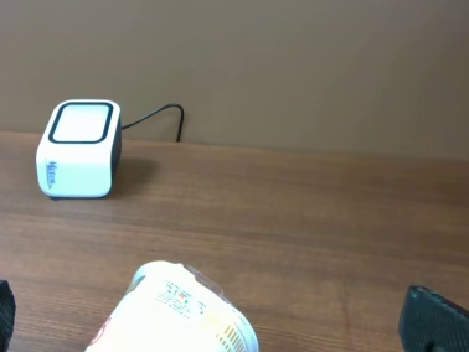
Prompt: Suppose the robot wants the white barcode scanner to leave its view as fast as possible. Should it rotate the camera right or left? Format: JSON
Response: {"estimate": "right"}

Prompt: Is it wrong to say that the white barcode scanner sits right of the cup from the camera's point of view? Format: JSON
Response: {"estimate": "yes"}

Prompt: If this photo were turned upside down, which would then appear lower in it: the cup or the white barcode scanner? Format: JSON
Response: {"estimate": "the white barcode scanner"}

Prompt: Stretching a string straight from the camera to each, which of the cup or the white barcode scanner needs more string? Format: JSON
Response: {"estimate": "the white barcode scanner"}

